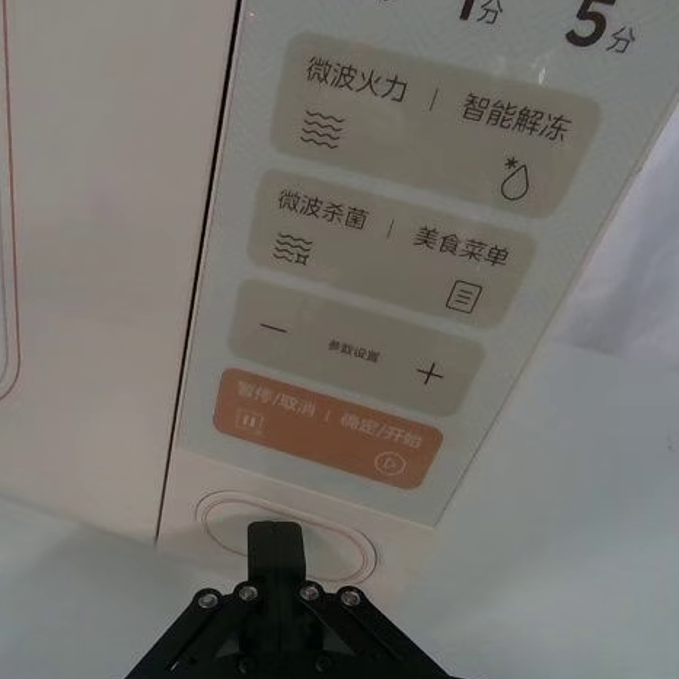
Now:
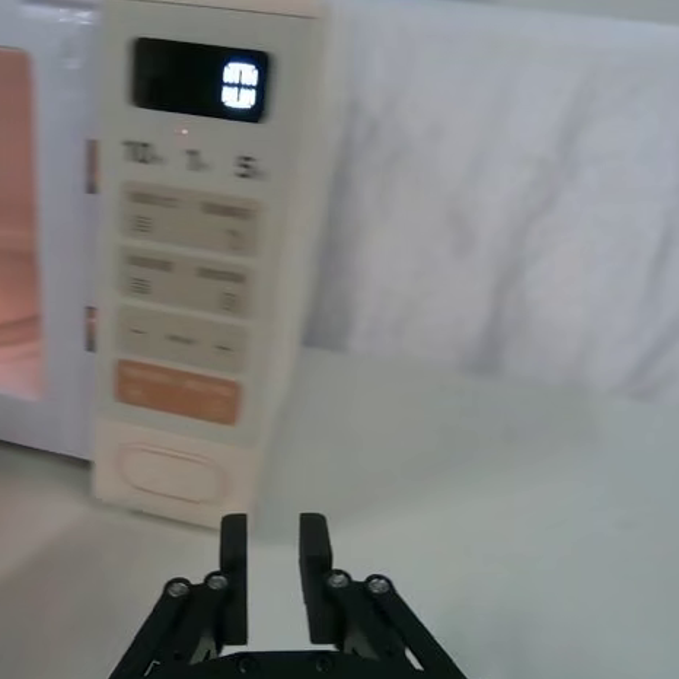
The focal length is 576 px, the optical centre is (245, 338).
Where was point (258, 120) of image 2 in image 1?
out of view
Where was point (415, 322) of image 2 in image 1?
hidden
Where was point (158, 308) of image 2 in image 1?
[321, 293]
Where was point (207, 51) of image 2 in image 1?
out of view
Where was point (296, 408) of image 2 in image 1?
hidden
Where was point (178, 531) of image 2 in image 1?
hidden
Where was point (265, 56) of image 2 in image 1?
out of view
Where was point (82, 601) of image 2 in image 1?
out of view
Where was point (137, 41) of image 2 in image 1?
out of view
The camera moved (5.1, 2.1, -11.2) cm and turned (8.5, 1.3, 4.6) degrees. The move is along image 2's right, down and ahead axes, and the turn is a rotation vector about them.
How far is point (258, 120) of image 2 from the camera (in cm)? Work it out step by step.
Same point in image 1: out of view, so can't triangulate
Estimated depth ≈ 20.7 cm
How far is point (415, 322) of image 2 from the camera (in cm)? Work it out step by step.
Same point in image 1: hidden, so can't triangulate
Estimated depth ≈ 52.7 cm
